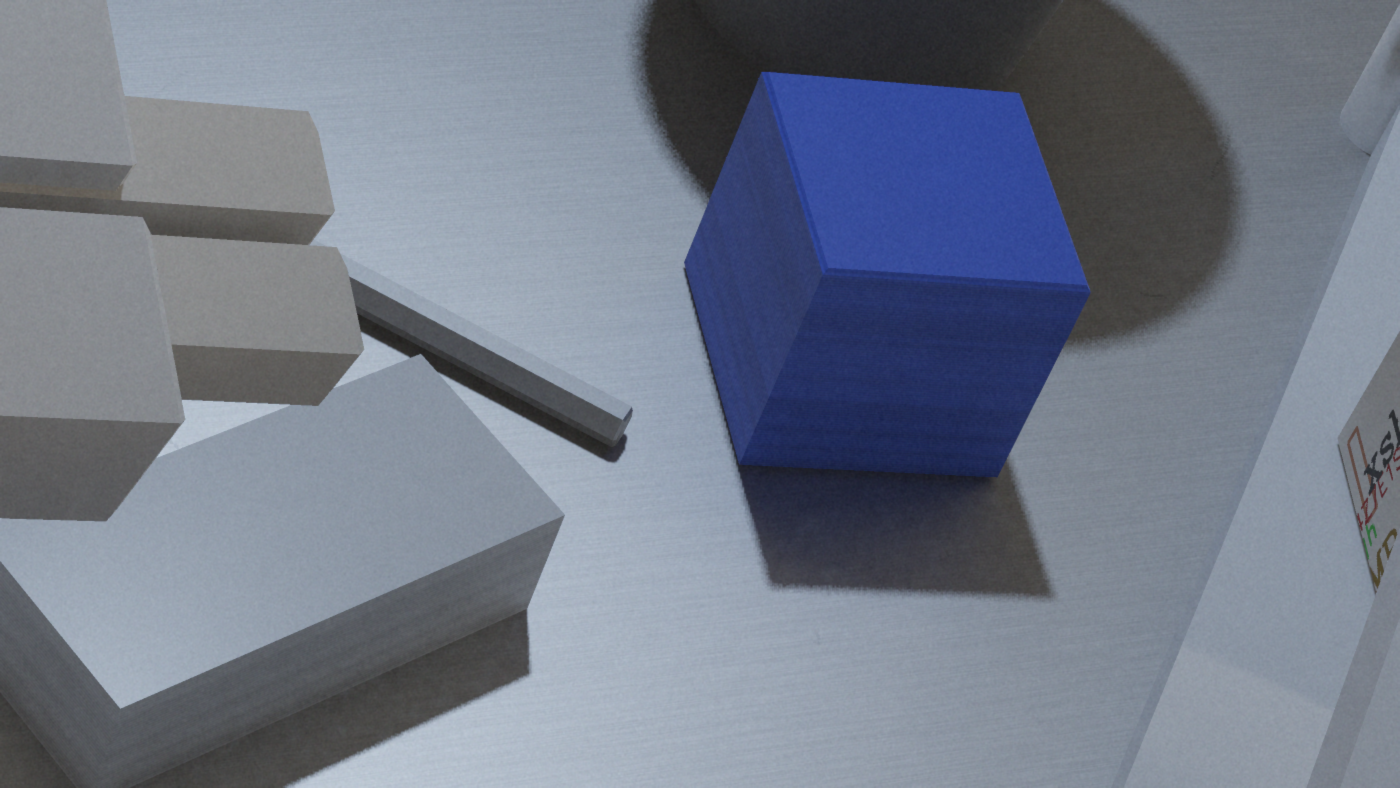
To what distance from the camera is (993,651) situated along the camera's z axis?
624 mm

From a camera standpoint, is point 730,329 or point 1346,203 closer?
point 730,329

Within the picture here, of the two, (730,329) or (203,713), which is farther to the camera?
(730,329)

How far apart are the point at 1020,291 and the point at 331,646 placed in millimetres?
118

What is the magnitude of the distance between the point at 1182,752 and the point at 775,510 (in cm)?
7.4

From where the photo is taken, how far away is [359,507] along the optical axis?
22.77 inches

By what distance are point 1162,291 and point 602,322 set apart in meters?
0.10

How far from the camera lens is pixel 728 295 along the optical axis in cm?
64.2

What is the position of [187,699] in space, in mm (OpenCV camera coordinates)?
(-67, 40, 553)

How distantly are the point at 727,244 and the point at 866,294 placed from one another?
39mm

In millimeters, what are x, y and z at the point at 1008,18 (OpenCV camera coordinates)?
(50, -61, 690)

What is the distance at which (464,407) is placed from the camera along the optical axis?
0.60m

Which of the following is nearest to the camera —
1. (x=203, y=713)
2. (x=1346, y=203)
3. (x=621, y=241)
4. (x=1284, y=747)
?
(x=203, y=713)

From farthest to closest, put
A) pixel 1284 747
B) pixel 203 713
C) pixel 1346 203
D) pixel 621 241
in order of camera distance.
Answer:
pixel 1346 203, pixel 621 241, pixel 1284 747, pixel 203 713

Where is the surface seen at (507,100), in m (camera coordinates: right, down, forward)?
(-0.031, -0.047, 0.677)

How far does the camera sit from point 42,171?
39.3cm

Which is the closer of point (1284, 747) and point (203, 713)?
point (203, 713)

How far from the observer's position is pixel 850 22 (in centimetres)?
68.6

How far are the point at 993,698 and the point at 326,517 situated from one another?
0.11 metres

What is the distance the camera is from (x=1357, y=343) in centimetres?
67.0

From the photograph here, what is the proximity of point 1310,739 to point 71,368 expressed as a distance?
27.1 centimetres

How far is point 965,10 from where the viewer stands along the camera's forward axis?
0.68 meters

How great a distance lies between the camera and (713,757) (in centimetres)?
59.3
